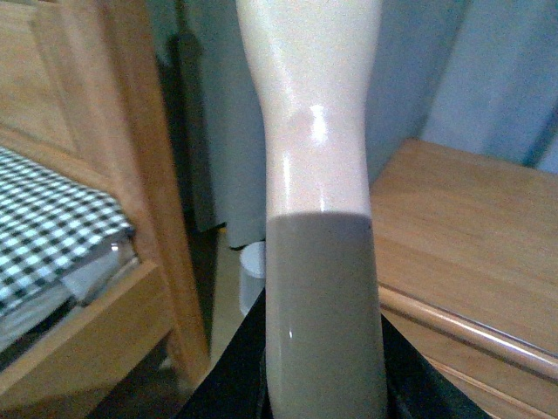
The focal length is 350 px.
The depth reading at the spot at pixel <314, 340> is 64 mm.
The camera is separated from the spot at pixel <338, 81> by 81 mm.
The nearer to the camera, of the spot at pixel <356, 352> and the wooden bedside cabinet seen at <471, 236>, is the spot at pixel <356, 352>.
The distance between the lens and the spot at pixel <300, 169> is 74 mm.
